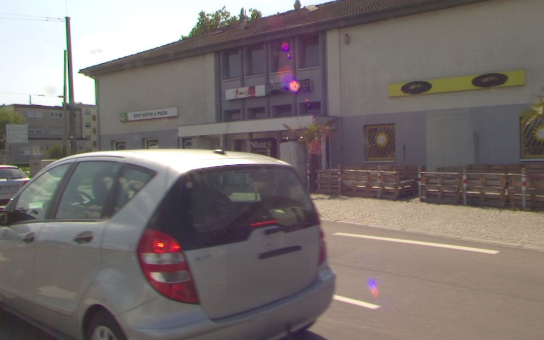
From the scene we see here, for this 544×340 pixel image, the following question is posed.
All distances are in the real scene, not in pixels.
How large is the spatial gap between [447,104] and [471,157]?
2.06 metres

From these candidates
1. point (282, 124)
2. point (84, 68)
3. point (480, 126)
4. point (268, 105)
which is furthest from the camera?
point (84, 68)

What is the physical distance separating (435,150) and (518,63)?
13.5ft

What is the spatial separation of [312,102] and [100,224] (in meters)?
17.3

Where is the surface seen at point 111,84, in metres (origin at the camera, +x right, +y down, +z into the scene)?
(-9.74, -5.08, 28.72)

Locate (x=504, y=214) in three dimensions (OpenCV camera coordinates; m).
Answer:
(5.47, 1.01, 9.98)

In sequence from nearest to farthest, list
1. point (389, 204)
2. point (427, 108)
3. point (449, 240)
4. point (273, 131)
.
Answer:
1. point (449, 240)
2. point (389, 204)
3. point (427, 108)
4. point (273, 131)

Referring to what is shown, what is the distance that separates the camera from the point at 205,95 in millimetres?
23768

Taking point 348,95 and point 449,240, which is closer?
point 449,240

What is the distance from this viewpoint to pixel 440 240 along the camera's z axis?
26.7ft

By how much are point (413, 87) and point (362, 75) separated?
2330 millimetres

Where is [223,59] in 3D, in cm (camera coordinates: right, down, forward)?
(-241, -537, 2291)

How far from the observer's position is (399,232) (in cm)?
917

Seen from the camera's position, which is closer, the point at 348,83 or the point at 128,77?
the point at 348,83

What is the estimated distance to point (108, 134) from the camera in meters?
29.1

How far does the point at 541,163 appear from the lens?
14095mm

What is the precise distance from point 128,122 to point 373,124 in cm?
1612

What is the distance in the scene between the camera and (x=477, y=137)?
15.3m

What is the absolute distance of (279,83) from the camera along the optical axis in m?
20.4

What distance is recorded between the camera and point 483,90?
15.1 m

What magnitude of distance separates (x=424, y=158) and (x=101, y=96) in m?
21.2

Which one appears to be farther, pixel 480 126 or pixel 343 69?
pixel 343 69

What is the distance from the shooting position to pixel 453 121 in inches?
630
